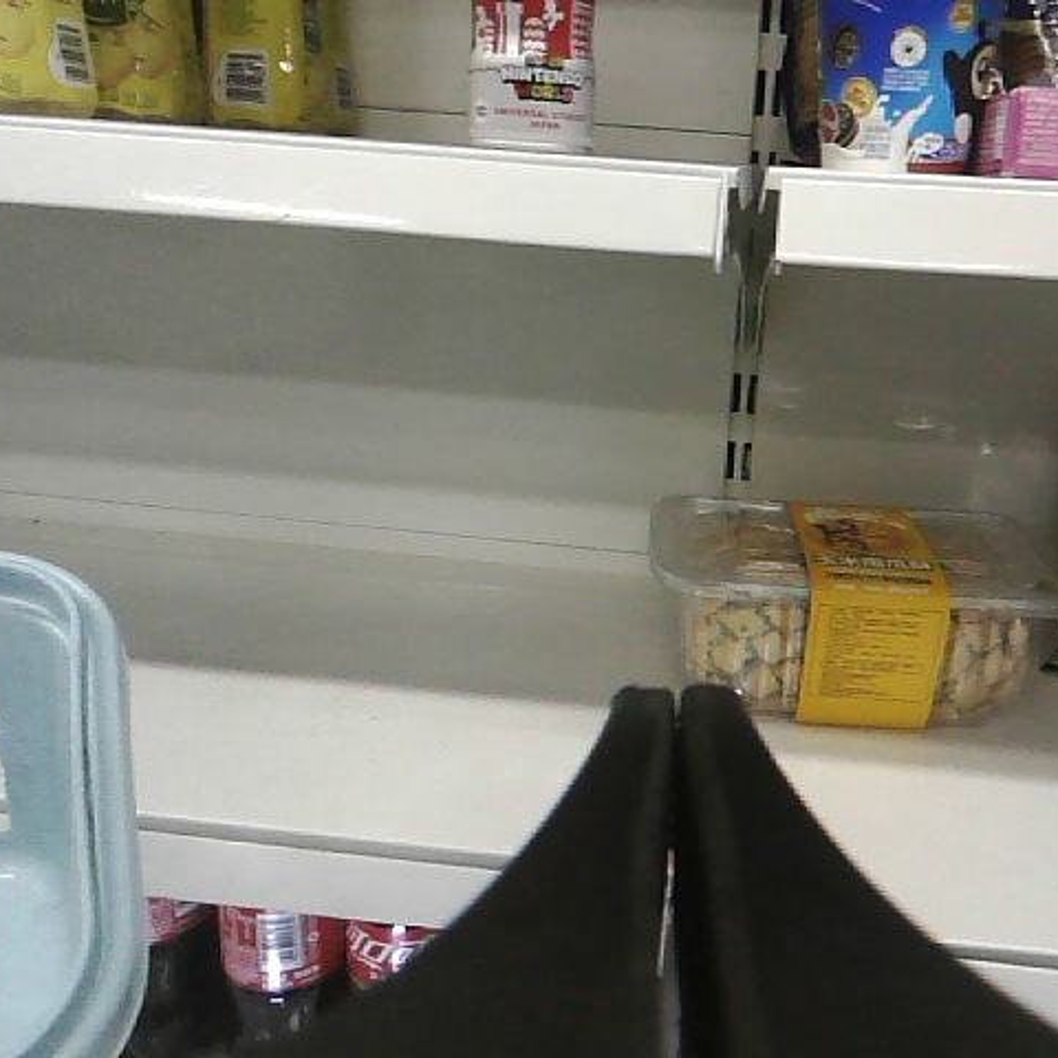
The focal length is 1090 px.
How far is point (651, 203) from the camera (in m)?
0.382
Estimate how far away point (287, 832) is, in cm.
49.3
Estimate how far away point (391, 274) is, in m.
0.760
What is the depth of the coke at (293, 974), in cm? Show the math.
Physical size ≈ 6.8 cm
Edge pixels: (225, 974), (338, 974)
Size in pixels = 338 - 225 = 113 px
Depth = focal length × physical size / size in pixels = 1090 × 6.8 / 113 = 65.6 cm
